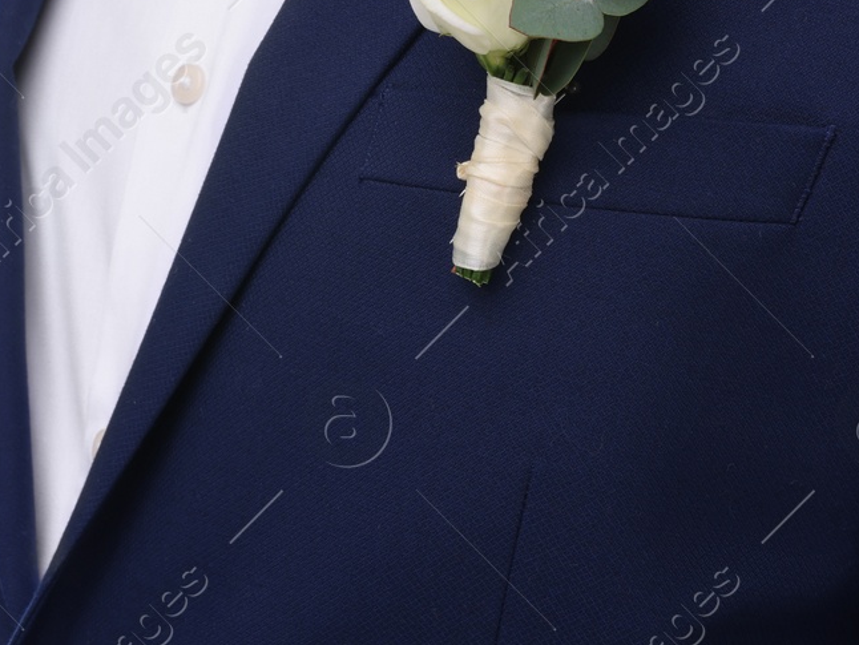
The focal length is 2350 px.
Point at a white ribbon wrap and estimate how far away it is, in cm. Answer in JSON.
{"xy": [501, 172], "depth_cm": 53.4}
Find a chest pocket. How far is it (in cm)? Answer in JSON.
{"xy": [609, 160], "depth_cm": 54.4}
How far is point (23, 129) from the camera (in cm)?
69.7
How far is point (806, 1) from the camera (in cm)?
53.2
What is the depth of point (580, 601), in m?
0.54
